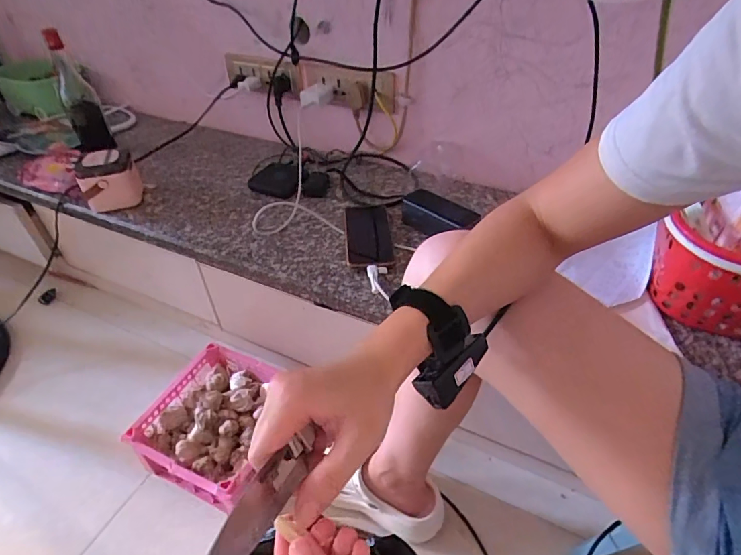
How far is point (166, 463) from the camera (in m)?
0.717
